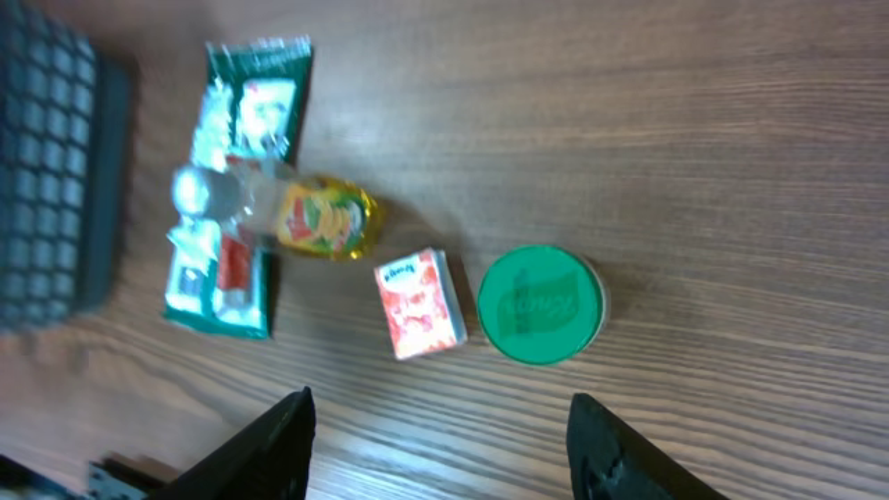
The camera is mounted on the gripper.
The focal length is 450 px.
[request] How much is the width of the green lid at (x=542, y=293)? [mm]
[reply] 64
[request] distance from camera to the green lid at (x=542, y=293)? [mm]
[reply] 241
